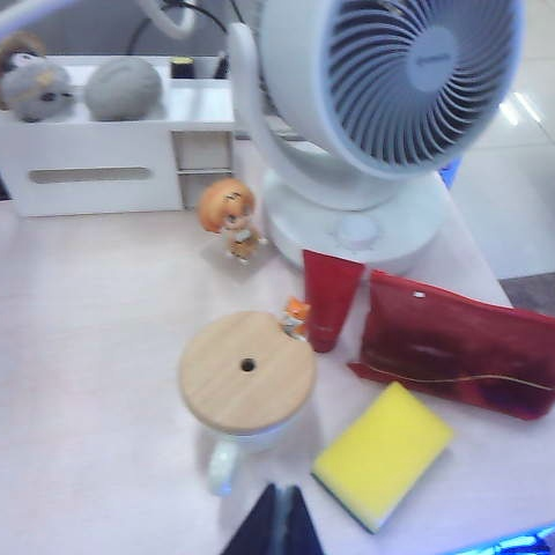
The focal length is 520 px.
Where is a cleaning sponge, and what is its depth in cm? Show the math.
Location: (382, 454)
Edges: (339, 501), (430, 410)
Apparent span = sqrt((430 - 339)**2 + (501 - 410)**2) = 129 px
Real span ~ 10.8 cm
Depth = focal length * real span / apparent span = 520 * 10.8 / 129 = 43.5 cm
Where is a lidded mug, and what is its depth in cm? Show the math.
Location: (245, 375)
Edges: (184, 351), (279, 434)
Apparent span = sqrt((279 - 184)**2 + (434 - 351)**2) = 126 px
Real span ~ 9.7 cm
Depth = focal length * real span / apparent span = 520 * 9.7 / 126 = 40.0 cm
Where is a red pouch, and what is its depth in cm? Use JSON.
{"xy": [474, 360], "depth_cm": 46.1}
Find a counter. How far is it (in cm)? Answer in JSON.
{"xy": [71, 348], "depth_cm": 48.7}
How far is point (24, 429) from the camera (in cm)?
43.7
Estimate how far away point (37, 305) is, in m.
0.51
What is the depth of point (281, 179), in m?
0.53
